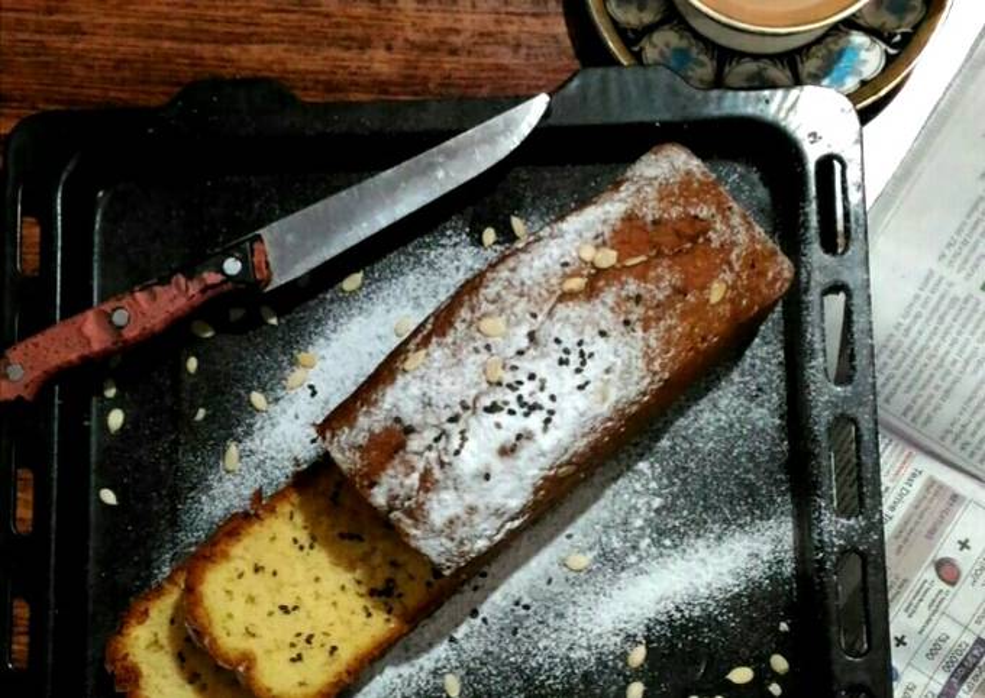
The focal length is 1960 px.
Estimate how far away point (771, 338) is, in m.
0.81
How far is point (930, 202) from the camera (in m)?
0.83
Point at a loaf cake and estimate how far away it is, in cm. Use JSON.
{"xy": [554, 358], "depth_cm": 74.6}
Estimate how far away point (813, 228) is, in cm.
78.4
